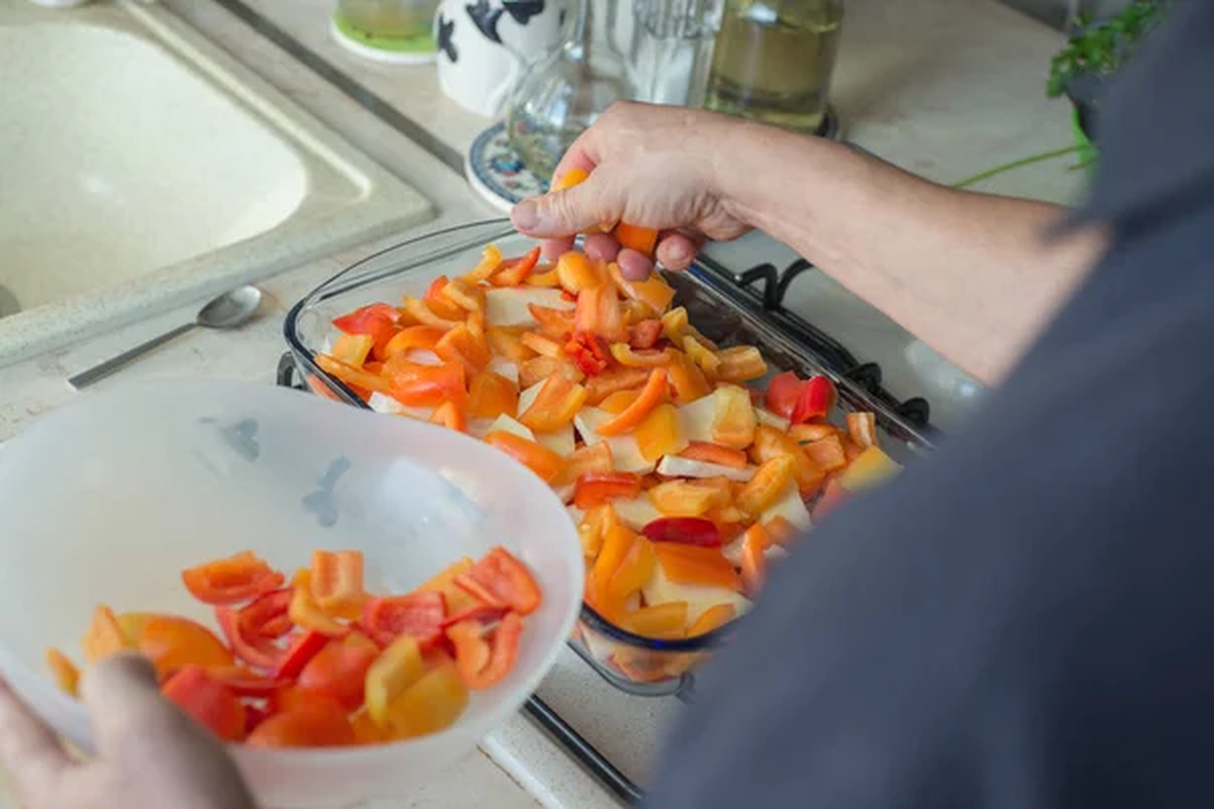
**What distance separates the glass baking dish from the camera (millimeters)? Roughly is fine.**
1234

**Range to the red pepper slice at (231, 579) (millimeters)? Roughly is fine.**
968

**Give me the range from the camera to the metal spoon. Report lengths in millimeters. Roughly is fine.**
1225

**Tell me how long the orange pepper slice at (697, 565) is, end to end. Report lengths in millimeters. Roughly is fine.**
44

